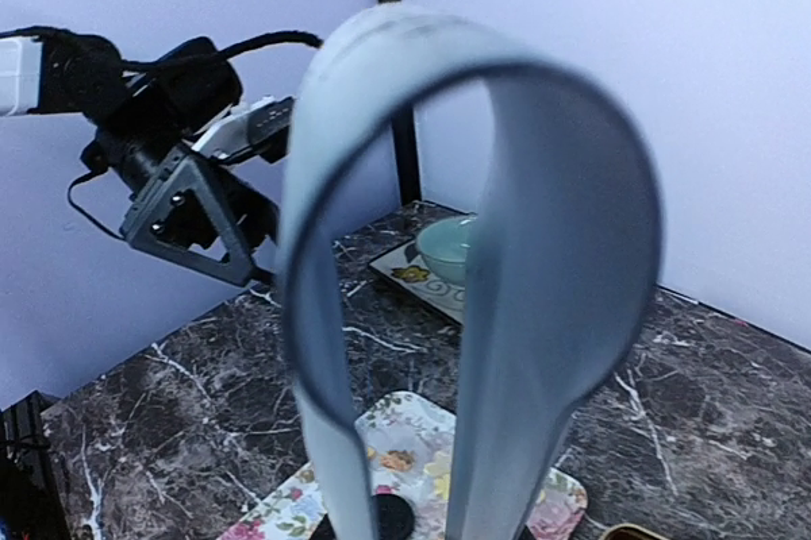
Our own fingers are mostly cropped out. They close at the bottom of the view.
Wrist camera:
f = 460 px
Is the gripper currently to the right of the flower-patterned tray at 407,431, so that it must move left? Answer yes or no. yes
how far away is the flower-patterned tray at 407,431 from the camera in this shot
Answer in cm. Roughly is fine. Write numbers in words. forty-one centimetres
